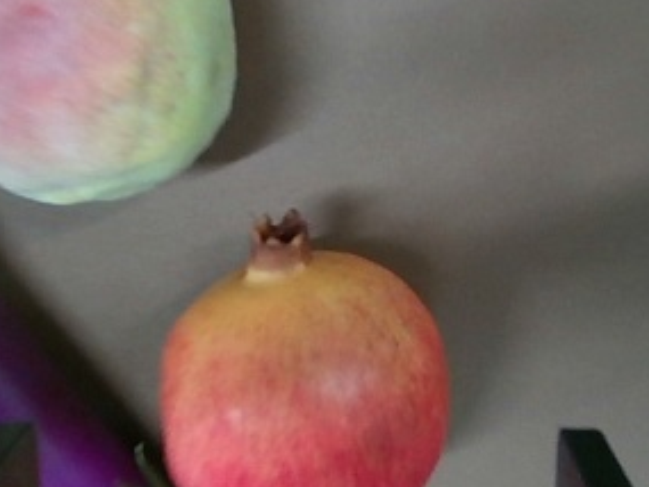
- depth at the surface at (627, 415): 26.8 cm.
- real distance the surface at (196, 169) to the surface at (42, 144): 7.2 cm.
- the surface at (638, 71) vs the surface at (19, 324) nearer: The surface at (638, 71).
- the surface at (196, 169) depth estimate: 26.1 cm.
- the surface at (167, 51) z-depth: 19.2 cm.
